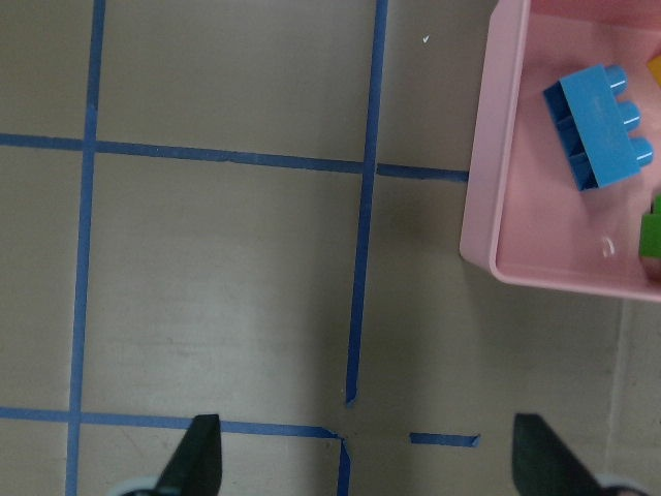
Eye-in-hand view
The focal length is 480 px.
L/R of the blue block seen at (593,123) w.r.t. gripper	right
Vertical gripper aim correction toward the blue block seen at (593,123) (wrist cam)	up
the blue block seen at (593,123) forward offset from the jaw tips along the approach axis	24.4 cm
